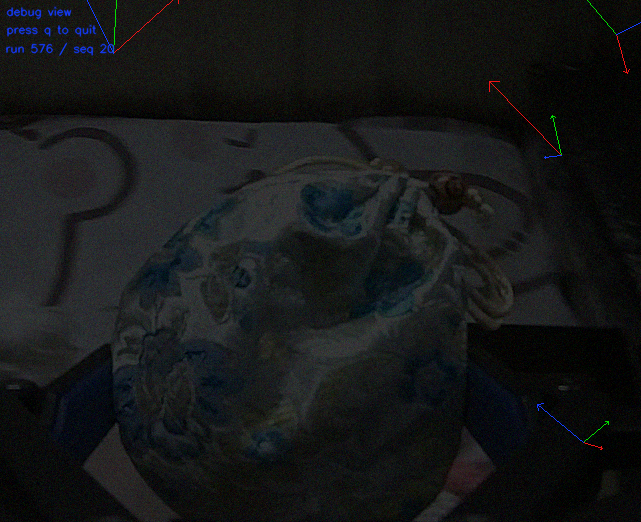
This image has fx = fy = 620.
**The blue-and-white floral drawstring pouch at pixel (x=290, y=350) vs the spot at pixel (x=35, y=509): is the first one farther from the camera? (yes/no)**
yes

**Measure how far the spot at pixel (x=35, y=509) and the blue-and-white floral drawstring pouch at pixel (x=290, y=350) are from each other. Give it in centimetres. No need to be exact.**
6

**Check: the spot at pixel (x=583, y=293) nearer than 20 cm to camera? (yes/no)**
no

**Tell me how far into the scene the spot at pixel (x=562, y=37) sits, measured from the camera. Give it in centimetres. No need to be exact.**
49

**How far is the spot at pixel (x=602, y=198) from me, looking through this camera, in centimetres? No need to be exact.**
38

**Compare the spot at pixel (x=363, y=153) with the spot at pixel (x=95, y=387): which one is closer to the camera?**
spot at pixel (x=95, y=387)

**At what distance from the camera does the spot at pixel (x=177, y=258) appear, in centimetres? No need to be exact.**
12

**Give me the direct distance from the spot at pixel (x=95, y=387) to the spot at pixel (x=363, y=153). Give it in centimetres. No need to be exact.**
41

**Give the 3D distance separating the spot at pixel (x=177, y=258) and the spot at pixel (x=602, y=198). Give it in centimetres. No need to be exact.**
34

